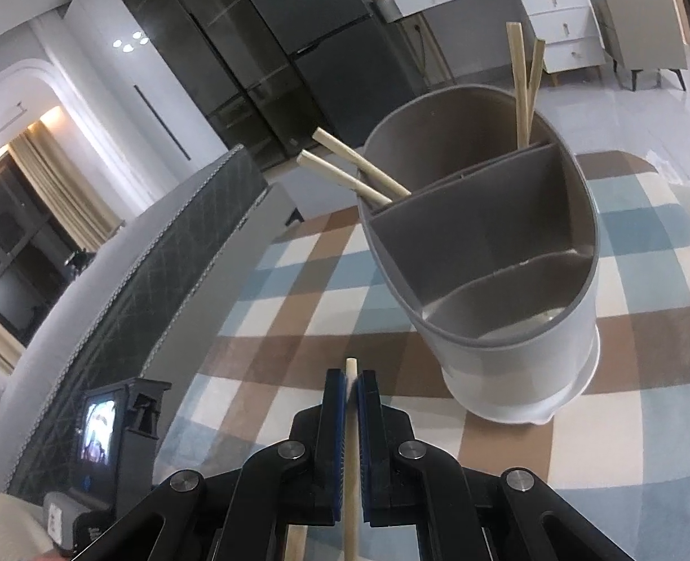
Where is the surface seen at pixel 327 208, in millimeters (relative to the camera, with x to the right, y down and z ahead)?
(-75, -305, 1451)

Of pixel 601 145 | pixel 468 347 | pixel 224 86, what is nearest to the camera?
pixel 468 347

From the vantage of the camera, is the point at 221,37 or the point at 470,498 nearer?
the point at 470,498

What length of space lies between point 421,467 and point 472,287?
0.101 m

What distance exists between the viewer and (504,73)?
5.365 feet

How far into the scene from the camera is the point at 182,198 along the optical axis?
1012 mm

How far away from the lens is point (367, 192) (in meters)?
0.174

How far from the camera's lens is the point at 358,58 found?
4.761 ft

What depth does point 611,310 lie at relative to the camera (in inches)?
8.13

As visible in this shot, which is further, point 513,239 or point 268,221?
point 268,221

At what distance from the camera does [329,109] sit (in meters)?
1.701

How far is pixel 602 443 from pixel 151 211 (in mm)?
1562

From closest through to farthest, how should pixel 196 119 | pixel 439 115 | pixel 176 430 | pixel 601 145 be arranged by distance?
pixel 439 115 < pixel 176 430 < pixel 601 145 < pixel 196 119

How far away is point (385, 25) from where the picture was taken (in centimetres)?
136.9

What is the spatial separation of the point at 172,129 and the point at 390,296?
2515 mm

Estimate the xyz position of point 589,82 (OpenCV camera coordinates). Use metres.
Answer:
(1.206, -1.002, 1.202)

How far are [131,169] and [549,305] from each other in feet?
9.376

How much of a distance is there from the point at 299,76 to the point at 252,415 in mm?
1830

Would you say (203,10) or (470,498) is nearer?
(470,498)

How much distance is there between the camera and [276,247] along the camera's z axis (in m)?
0.565

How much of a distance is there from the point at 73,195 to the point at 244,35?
10.541ft

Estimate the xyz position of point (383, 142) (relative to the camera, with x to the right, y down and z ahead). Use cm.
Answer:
(2.0, -7.5, 17.8)

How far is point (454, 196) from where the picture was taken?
16.3cm
